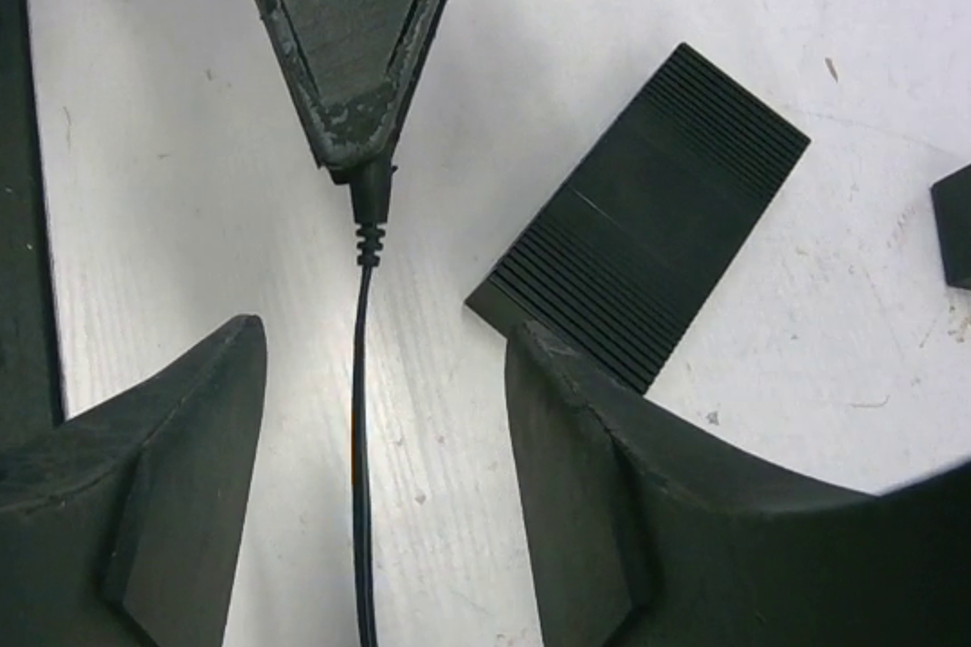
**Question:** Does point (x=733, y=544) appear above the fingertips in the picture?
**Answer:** No.

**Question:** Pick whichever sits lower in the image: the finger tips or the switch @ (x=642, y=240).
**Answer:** The finger tips.

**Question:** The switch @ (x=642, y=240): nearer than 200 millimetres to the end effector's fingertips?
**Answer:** Yes.

